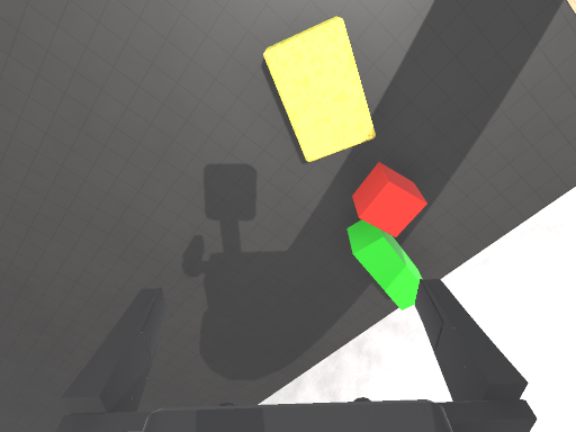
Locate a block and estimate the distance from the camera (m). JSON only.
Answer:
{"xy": [388, 200], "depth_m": 0.315}

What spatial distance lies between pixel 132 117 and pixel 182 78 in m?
0.06

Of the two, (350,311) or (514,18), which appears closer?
(514,18)

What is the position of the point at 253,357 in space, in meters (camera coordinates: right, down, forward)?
(-0.051, 0.211, 0.513)

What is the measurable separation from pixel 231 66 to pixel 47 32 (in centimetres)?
15.2

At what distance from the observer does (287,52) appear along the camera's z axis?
0.26 m

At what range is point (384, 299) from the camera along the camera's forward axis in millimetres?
446

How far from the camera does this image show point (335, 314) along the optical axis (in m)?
0.46

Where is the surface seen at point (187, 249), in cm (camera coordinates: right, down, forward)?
(-11.9, 3.9, 40.5)

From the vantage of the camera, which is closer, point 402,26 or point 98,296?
point 402,26

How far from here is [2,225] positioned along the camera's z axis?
390 mm

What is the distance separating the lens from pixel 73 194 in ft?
1.20

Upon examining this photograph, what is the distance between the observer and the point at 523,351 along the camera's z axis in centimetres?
53.1

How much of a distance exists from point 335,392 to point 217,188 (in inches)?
25.21

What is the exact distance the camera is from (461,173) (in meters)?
0.35

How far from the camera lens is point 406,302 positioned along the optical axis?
0.38 m

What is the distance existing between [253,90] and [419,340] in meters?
0.61

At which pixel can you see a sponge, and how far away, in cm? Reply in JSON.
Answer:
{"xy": [321, 89], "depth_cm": 27.6}

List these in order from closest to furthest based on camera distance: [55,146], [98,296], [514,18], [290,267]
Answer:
[514,18] → [55,146] → [290,267] → [98,296]
